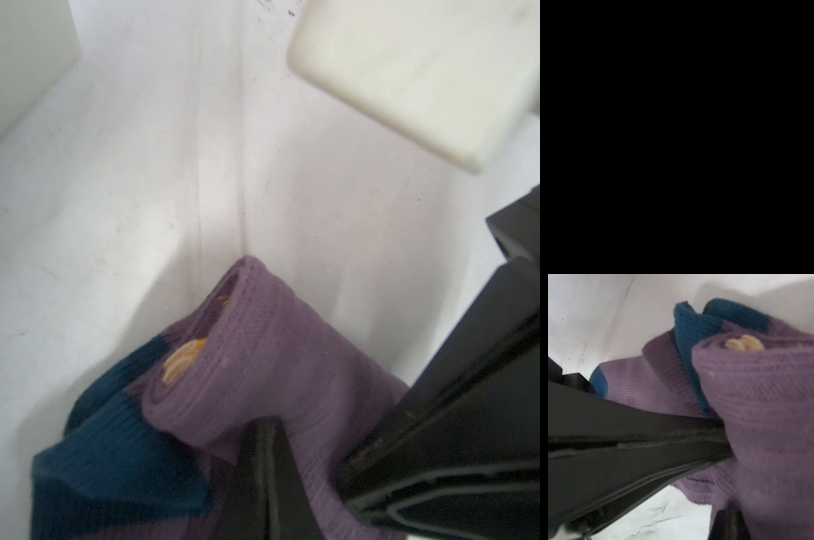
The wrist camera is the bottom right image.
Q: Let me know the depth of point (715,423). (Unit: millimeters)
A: Roughly 84 mm from the viewpoint.
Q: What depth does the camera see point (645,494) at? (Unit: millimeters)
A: 105 mm or so.
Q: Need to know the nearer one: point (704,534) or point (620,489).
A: Point (620,489).
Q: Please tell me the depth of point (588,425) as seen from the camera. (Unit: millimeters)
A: Roughly 77 mm from the viewpoint.
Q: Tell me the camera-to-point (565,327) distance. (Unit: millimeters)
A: Its depth is about 303 mm.
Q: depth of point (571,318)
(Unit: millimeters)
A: Approximately 283 mm.
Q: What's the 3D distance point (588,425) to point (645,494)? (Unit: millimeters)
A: Estimated: 42 mm.
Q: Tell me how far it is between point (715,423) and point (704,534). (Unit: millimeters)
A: Straight line: 89 mm.
